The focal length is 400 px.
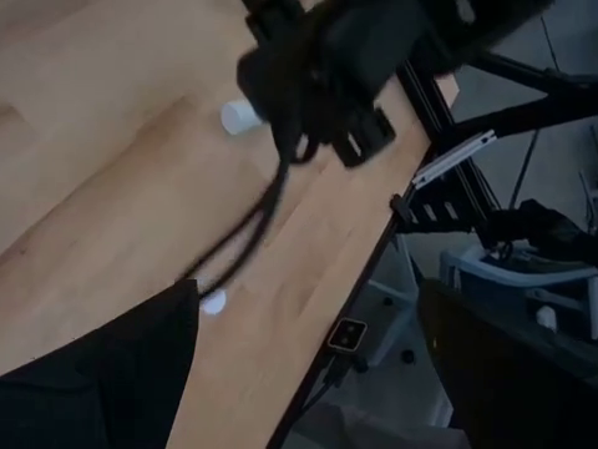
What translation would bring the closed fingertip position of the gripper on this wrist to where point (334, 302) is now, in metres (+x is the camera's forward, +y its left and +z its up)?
(0.438, -0.043, -0.085)

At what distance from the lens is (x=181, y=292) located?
0.092 meters

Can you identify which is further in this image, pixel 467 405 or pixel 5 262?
pixel 5 262

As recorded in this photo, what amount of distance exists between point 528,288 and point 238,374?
4.338 feet

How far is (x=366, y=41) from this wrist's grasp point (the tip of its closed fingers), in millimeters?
135

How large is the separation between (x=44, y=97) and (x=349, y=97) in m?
0.267

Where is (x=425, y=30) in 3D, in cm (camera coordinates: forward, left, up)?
(21.7, -6.7, 10.3)

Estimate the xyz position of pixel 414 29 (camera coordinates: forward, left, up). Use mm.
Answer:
(208, -58, 99)

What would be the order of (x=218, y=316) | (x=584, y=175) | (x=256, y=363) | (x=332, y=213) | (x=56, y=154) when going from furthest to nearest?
(x=584, y=175)
(x=332, y=213)
(x=256, y=363)
(x=218, y=316)
(x=56, y=154)

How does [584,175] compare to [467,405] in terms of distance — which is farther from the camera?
[584,175]

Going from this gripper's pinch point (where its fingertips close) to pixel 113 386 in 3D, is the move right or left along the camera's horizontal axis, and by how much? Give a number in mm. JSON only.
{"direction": "left", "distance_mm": 32}

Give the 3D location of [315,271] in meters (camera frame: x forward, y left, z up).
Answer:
(0.528, -0.021, -0.061)

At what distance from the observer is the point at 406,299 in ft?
6.458

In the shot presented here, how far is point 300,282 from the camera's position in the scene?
1.668ft

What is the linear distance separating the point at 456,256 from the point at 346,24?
1460 millimetres

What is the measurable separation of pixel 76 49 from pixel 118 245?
17.6 centimetres

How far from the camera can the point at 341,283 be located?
1.841ft

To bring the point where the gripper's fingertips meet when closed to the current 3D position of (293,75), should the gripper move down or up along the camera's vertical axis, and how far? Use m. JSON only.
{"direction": "up", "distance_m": 0.099}

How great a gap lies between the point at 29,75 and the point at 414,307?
74.07 inches

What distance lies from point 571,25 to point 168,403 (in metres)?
5.854

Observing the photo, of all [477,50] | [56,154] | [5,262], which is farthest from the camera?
[56,154]

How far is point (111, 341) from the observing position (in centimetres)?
6.7

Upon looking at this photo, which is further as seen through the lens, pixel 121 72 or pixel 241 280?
pixel 241 280

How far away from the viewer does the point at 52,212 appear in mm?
320

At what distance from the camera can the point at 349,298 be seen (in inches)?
22.50

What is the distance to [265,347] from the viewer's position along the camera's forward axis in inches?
18.21

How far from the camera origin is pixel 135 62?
1.244 feet
